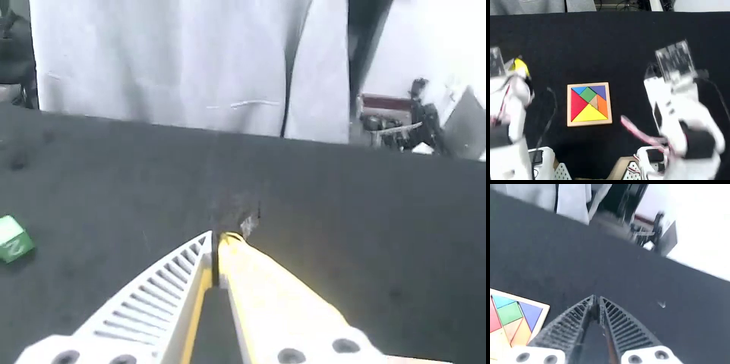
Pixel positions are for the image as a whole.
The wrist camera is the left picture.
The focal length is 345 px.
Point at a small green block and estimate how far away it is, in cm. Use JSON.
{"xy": [14, 241], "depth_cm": 37.4}
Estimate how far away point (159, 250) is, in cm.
38.3
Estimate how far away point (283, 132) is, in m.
0.763
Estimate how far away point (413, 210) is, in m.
0.419
